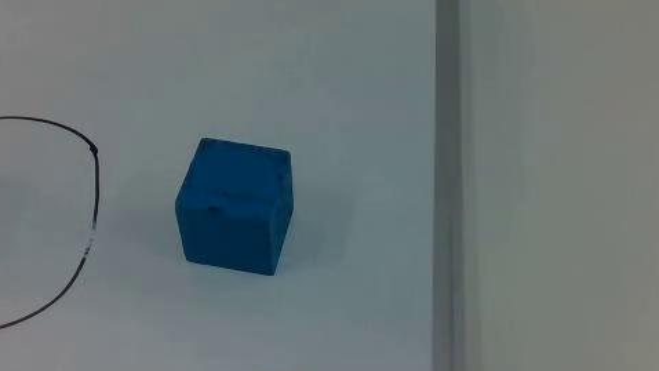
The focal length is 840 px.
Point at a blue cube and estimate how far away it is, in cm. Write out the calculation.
Position in the image: (235, 204)
Endpoints: (223, 267), (245, 143)
Size in pixels = sqrt((245 - 223)**2 + (267 - 143)**2) = 126 px
Real size ~ 6.9 cm
Distance = focal length * real size / size in pixels = 840 * 6.9 / 126 = 46.0 cm
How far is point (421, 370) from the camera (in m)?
0.424
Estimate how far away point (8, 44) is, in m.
0.586
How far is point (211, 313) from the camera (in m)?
0.445
